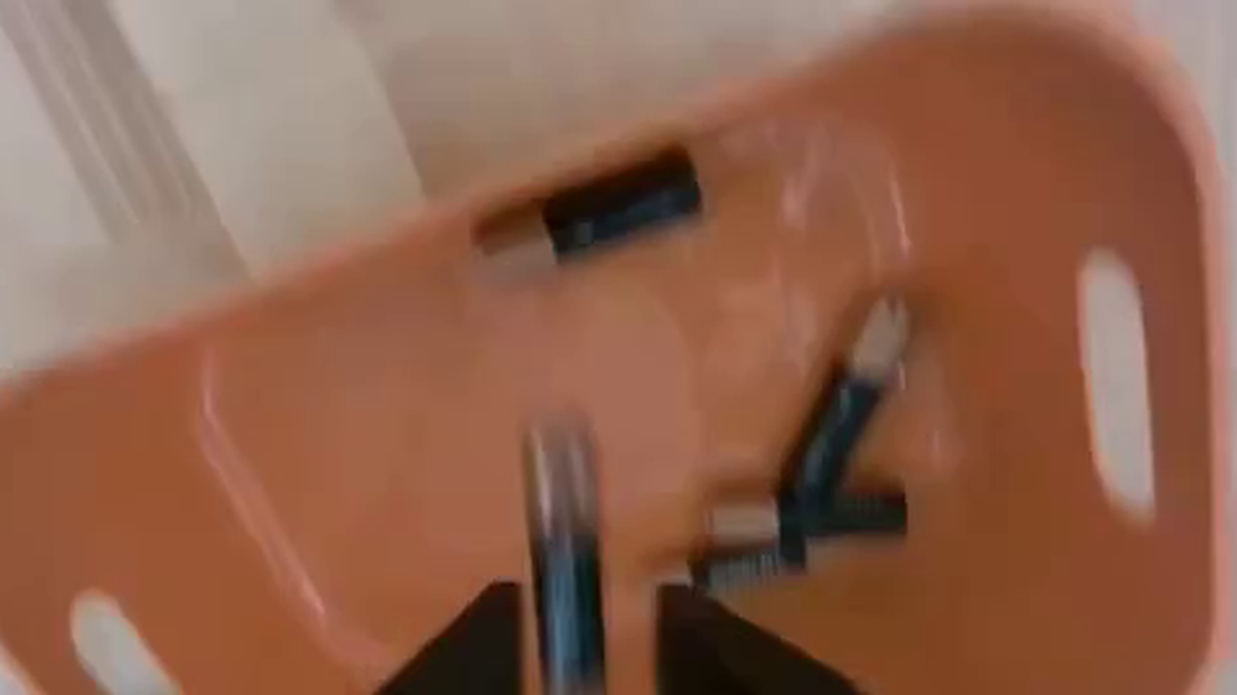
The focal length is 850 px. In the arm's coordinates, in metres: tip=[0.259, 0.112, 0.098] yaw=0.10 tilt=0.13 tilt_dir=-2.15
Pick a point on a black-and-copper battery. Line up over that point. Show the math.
Black-and-copper battery: at (558, 460)
Going straight down, the gripper lands at: (598, 355)
Error right in the picture ≈ -0.009 m
Error up in the picture ≈ -0.028 m
Picture right, in the arm's axes = (cos(yaw), sin(yaw)) = (cos(0.10), sin(0.10)) = (0.995, 0.100)
Picture up, in the arm's axes = (-sin(yaw), cos(yaw)) = (-0.100, 0.995)
Move = error right × picture right + error up × picture up = -0.009 × (0.995, 0.100) + (-0.028) × (-0.100, 0.995) = (-0.006, -0.029) m
Target = tip + move = (0.259, 0.112) + (-0.006, -0.029) = (0.253, 0.083) m
Length of the move = √((-0.006)² + (-0.029)²) = 0.030 m
Lined up to begin with (within 0.02 m)? 0.030 ≥ 0.02, so no
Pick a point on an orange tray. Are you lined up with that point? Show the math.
Orange tray: at (247, 473)
Going straight down, the gripper lands at: (598, 355)
Error right in the picture ≈ -0.090 m
Error up in the picture ≈ -0.034 m
Picture right, in the arm's axes = (cos(yaw), sin(yaw)) = (cos(0.10), sin(0.10)) = (0.995, 0.100)
Picture up, in the arm's axes = (-sin(yaw), cos(yaw)) = (-0.100, 0.995)
Move = error right × picture right + error up × picture up = -0.090 × (0.995, 0.100) + (-0.034) × (-0.100, 0.995) = (-0.086, -0.043) m
Target = tip + move = (0.259, 0.112) + (-0.086, -0.043) = (0.173, 0.069) m
Length of the move = √((-0.086)² + (-0.043)²) = 0.096 m
Lined up (within 0.02 m)? 0.096 ≥ 0.02, so no
